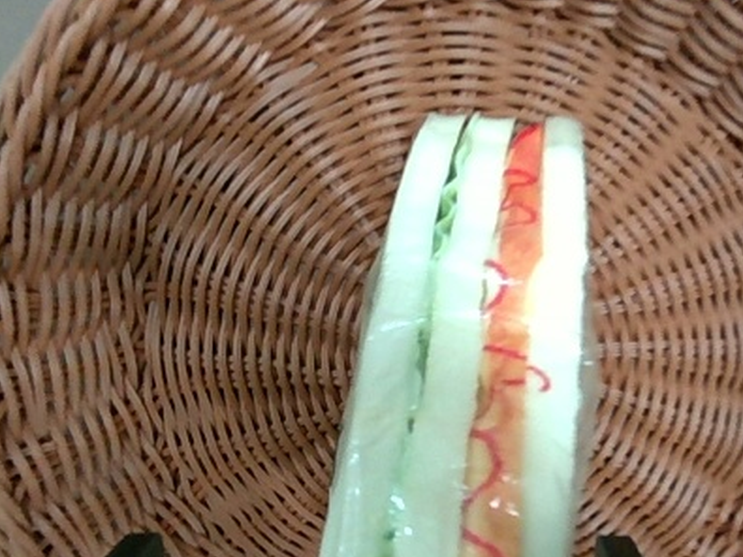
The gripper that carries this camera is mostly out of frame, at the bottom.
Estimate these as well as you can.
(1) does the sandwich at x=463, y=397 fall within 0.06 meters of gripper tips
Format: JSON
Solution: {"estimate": true}
